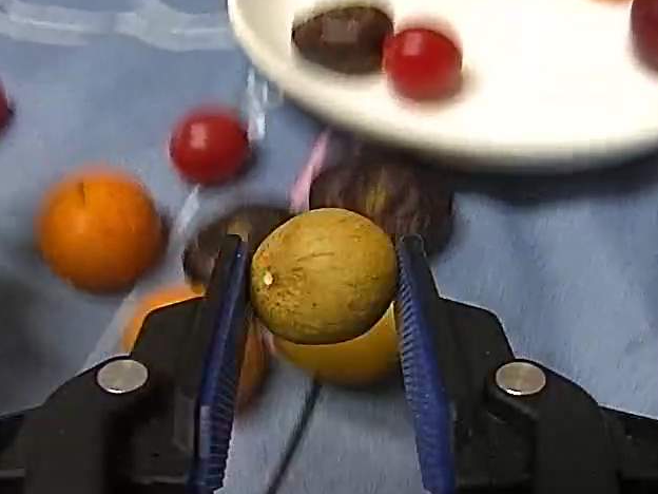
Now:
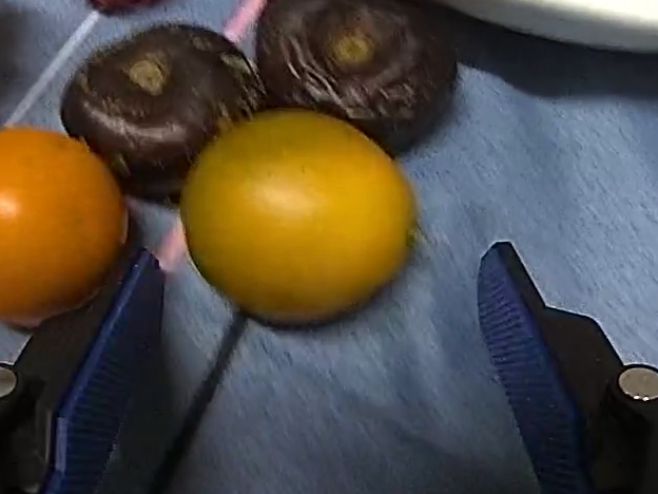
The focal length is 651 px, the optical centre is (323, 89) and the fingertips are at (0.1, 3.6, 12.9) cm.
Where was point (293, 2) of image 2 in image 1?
[334, 174]
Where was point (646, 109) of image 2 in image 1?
[610, 204]
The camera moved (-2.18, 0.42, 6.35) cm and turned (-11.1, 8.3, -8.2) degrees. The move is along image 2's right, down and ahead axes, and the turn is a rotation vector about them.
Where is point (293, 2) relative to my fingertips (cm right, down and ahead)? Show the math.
In image 1: (334, 174)
Lens distortion: small
Without the rotation = (334, 174) rotated by (11.1, -8.3, 8.2) degrees = (236, 42)
Shift in x = 236 - 293 = -57 px
Pixels from centre = 236 - 323 = -87 px
Depth = (focal length × move right - pixels from centre × move ahead) / shift = (651 × (-2.18) - (-87) × 6.35) / (-57) = (-1419.18 - (-552.45)) / (-57) = -866.73 / (-57) = 15.2 cm
Right of the camera = (x - centre x) × depth / focal length = (293 - 323) × 15.2 / 651 = -0.7 cm
Down from the camera = (y - centre y) × depth / focal length = (2 - 89) × 15.2 / 651 = -2.0 cm
Offset = (right, down, depth) - fingertips = (-0.7, -2.0, 15.2) - (0.1, 3.6, 12.9) = (-0.8, -5.6, 2.3) cm
If I closed now, would that point be between the fingertips? no
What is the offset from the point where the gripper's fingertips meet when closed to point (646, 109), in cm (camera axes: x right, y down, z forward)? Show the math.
In image 1: (610, 204)
Lens distortion: significant, but it mostly cancels in the depth
Without the rotation = (610, 204) rotated by (11.1, -8.3, 8.2) degrees = (490, 105)
Shift in x = 490 - 646 = -156 px
Pixels from centre = 490 - 323 = 167 px
Depth = (focal length × move right - pixels from centre × move ahead) / shift = (651 × (-2.18) - 167 × 6.35) / (-156) = (-1419.18 - 1060.45) / (-156) = -2479.63 / (-156) = 15.9 cm
Right of the camera ≈ 8.7 cm
Down from the camera ≈ 0.5 cm
Offset = (right, down, depth) - fingertips = (8.7, 0.5, 15.9) - (0.1, 3.6, 12.9) = (8.6, -3.1, 3.0) cm
If I closed now, would that point be between the fingertips? no
